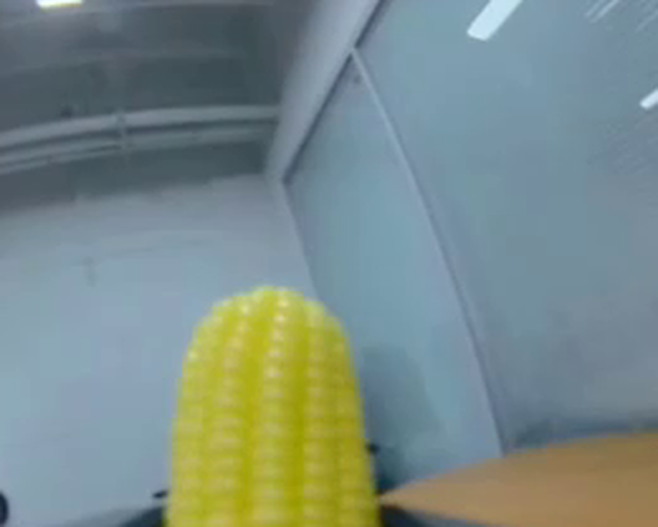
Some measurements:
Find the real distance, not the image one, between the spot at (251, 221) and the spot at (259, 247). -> 20.7 centimetres.
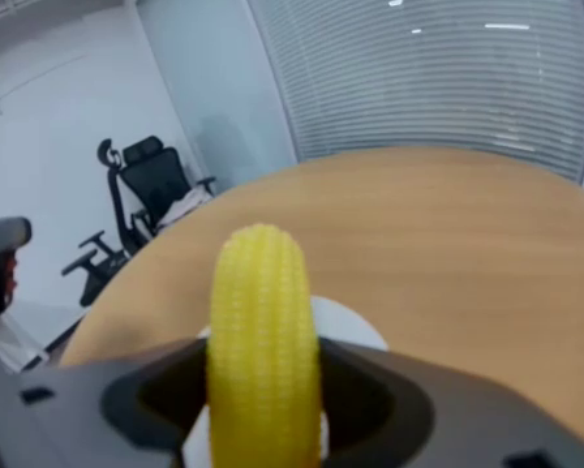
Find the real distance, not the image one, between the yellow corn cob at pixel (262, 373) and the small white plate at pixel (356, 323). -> 8.7 centimetres.
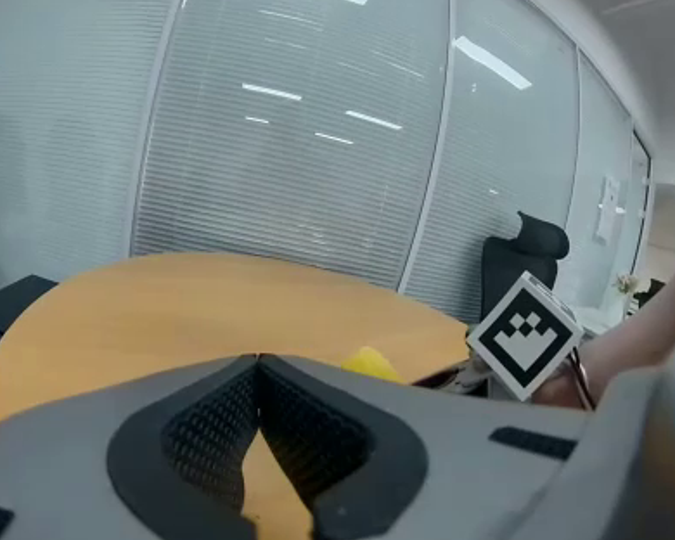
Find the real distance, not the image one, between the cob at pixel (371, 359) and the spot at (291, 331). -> 21.5 centimetres.
